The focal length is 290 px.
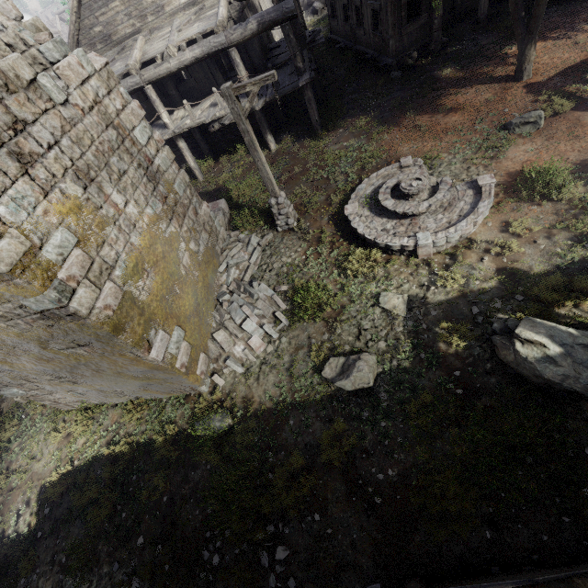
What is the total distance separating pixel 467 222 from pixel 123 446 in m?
11.3

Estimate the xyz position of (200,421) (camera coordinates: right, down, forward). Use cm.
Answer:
(-238, 324, 749)

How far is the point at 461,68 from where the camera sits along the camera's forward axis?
1285cm

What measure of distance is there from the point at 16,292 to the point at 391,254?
8509 mm

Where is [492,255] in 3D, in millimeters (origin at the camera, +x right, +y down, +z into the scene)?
(5124, -982, 7574)

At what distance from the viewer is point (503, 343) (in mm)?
5816

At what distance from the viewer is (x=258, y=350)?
339 inches

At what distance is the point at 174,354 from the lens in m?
7.48

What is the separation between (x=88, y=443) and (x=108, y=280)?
6.30 metres

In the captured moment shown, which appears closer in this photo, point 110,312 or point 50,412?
point 110,312

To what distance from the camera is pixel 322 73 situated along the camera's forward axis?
1836 centimetres

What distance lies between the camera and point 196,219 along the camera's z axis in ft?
31.9

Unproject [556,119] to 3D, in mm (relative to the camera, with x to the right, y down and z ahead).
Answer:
(8246, -5473, 9242)

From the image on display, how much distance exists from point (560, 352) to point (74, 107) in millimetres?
10648

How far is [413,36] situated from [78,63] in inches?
586

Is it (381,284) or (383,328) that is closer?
(383,328)

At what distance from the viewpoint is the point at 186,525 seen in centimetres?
667

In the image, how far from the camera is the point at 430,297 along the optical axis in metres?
7.59

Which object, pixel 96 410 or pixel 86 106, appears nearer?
pixel 86 106

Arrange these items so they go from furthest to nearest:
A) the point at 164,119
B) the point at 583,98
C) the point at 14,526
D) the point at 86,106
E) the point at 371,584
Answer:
the point at 164,119, the point at 583,98, the point at 14,526, the point at 86,106, the point at 371,584

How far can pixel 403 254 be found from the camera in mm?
8492

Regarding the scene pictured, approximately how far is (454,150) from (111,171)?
34.7ft

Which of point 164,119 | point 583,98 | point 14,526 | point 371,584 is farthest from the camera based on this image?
point 164,119
